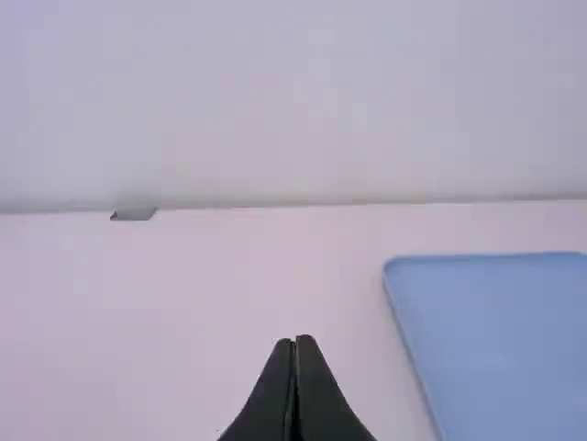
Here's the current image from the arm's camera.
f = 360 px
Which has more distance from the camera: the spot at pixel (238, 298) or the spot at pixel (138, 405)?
the spot at pixel (238, 298)
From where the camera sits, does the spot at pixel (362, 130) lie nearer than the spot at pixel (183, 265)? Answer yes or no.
no
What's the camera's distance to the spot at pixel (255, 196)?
around 0.60 meters
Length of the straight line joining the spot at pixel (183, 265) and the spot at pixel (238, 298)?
around 0.10 meters
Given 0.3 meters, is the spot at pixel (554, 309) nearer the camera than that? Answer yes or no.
no
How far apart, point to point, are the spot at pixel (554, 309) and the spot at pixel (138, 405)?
around 0.41 meters
